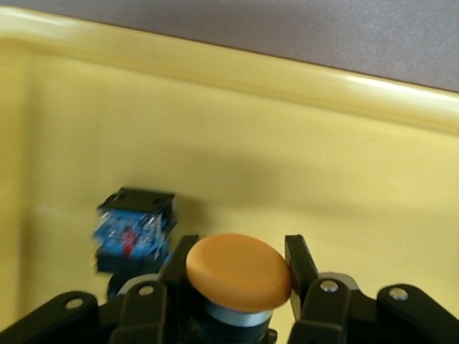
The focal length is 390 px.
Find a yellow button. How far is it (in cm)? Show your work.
Position in the image: (234, 269)
Edges: (186, 273), (289, 273)
Size in pixels = 289 - 186 = 103 px
True size ≈ 3.5 cm
Depth = focal length · true size / size in pixels = 390 · 3.5 / 103 = 13.3 cm
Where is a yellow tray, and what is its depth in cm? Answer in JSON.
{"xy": [445, 193], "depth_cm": 20.9}
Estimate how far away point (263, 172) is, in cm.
21.4
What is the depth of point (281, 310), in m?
0.230
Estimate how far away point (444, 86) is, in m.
0.197
